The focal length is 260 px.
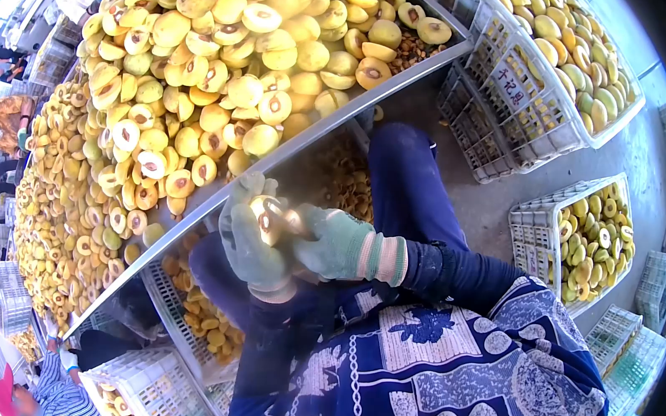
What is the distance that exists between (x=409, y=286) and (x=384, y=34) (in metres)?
0.421

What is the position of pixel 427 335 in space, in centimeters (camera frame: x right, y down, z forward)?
(10.5, 13.3, 23.8)

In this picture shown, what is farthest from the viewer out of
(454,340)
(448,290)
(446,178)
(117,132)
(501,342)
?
(446,178)

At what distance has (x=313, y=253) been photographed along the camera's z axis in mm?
270

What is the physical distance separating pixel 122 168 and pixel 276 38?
1.320ft

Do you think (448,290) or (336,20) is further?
(336,20)

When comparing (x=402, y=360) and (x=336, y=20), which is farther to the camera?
(x=336, y=20)

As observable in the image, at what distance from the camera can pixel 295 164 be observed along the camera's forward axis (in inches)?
28.57

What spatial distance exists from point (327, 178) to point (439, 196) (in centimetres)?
34.3

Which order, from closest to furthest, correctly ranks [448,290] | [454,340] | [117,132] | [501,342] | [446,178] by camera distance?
[501,342]
[454,340]
[448,290]
[117,132]
[446,178]

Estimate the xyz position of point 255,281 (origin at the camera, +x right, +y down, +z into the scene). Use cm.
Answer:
(-8.8, 8.5, 27.8)

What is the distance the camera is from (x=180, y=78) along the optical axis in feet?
1.161

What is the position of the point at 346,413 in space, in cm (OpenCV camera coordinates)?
(1.9, 17.9, 17.2)

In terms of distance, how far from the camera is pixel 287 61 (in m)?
0.373

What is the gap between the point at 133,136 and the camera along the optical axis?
0.373 metres

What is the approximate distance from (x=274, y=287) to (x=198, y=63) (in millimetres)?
364

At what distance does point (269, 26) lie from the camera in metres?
0.318

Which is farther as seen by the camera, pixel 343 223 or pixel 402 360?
pixel 343 223

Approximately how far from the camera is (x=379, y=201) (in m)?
0.429

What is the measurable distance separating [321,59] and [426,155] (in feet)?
0.774

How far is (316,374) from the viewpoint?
0.239 meters

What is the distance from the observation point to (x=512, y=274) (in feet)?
0.813

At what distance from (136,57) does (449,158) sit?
92.2 cm
